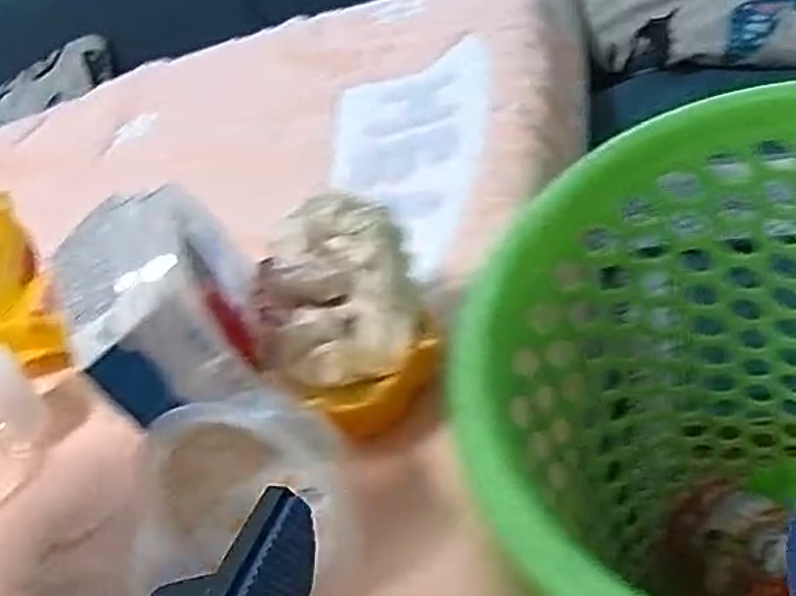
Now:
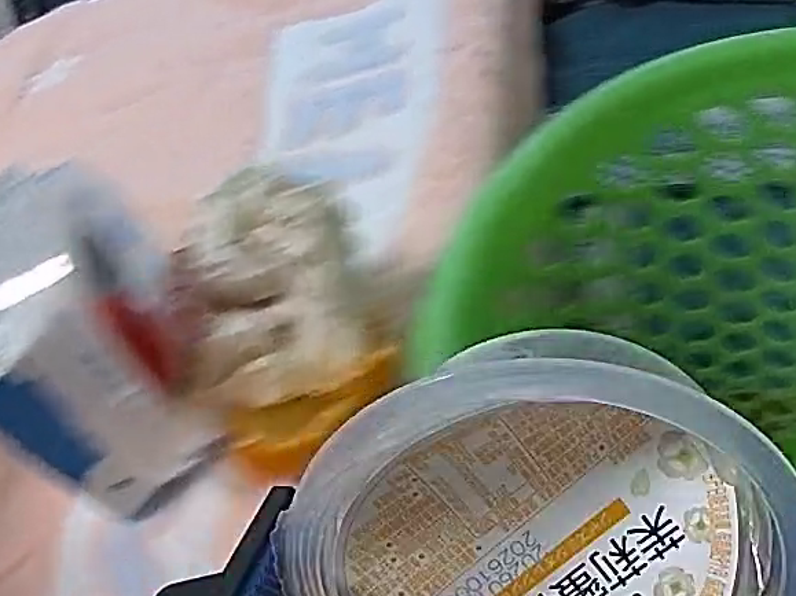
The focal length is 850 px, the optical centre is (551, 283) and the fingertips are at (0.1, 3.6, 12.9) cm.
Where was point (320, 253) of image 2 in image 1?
[380, 260]
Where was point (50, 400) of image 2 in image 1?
[156, 366]
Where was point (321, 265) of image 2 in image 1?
[380, 271]
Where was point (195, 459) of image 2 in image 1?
[273, 421]
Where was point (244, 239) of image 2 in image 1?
[316, 248]
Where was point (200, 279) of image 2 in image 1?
[280, 280]
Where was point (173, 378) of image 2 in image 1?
[256, 358]
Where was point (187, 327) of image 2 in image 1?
[268, 321]
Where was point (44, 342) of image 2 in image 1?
[153, 318]
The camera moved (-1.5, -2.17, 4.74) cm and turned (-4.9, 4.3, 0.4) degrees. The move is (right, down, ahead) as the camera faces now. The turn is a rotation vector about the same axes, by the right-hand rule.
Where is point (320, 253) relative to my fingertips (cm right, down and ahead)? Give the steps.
Same point in image 1: (380, 260)
Lens distortion: small
With the camera's turn undone = (380, 260) rotated by (4.9, -4.3, -0.4) degrees = (311, 187)
Shift in y = 187 - 253 = -66 px
Pixels from centre = 187 - 283 = -96 px
Depth = (focal length · move down - pixels from centre · move ahead) / shift = (850 · (-2.17) - (-96) · 4.74) / (-66) = (-1844.5 - (-455.04)) / (-66) = -1389.46 / (-66) = 21.1 cm
Right of the camera = (x - centre x) · depth / focal length = (320 - 551) · 21.1 / 850 = -5.7 cm
Down from the camera = (y - centre y) · depth / focal length = (253 - 283) · 21.1 / 850 = -0.7 cm
From the fingertips = (right, down, depth) - fingertips = (-5.7, -0.7, 21.1) - (0.1, 3.6, 12.9) = (-5.8, -4.3, 8.2) cm
Would the fingertips close on that exact spot? no
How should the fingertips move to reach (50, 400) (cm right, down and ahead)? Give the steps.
Same point in image 1: (156, 366)
Lens distortion: large, but it has little effect on this depth
With the camera's turn undone = (156, 366) rotated by (4.9, -4.3, -0.4) degrees = (78, 298)
Shift in y = 298 - 400 = -102 px
Pixels from centre = 298 - 283 = 15 px
Depth = (focal length · move down - pixels from centre · move ahead) / shift = (850 · (-2.17) - 15 · 4.74) / (-102) = (-1844.5 - 71.1) / (-102) = -1915.6 / (-102) = 18.8 cm
Right of the camera ≈ -12.8 cm
Down from the camera ≈ 3.0 cm
From the fingertips = (right, down, depth) - fingertips = (-12.8, 3.0, 18.8) - (0.1, 3.6, 12.9) = (-12.9, -0.6, 5.9) cm
Would the fingertips close on that exact spot? no
